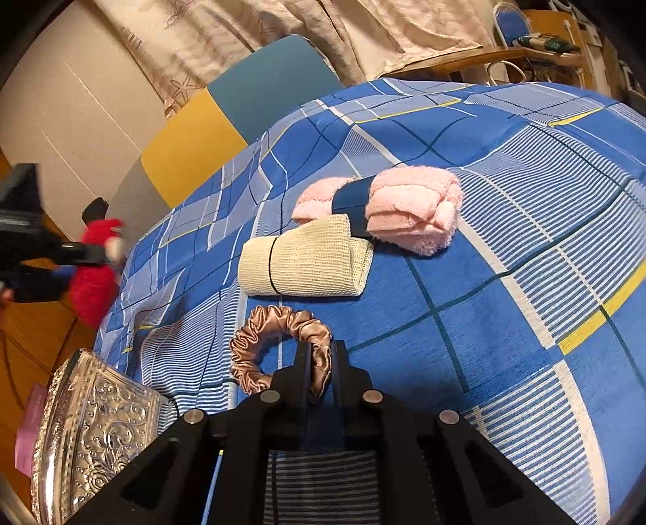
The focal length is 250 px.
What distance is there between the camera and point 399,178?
0.427 ft

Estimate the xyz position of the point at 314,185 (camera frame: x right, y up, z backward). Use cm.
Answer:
(-0.5, 7.7, -18.8)

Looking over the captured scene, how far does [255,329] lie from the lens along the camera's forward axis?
14.5cm

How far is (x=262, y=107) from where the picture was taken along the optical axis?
64.7 centimetres

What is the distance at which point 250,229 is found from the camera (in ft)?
0.962

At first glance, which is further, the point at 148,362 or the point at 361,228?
the point at 148,362

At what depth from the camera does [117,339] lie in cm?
43.0

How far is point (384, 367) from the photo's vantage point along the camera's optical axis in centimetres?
10.9

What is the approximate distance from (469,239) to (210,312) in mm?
226

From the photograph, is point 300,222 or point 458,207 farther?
point 300,222

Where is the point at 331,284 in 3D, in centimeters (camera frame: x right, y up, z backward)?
(0.6, -0.1, -14.3)

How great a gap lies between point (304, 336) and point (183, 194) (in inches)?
34.33

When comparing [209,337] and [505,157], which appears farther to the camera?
[209,337]

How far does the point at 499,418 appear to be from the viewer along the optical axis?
0.214ft

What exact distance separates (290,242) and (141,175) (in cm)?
97.0

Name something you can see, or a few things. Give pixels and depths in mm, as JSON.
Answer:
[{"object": "scrunchie", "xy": [279, 347], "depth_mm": 153}]

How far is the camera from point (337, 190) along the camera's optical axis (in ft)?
0.544

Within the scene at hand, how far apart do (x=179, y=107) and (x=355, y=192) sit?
1.099 meters
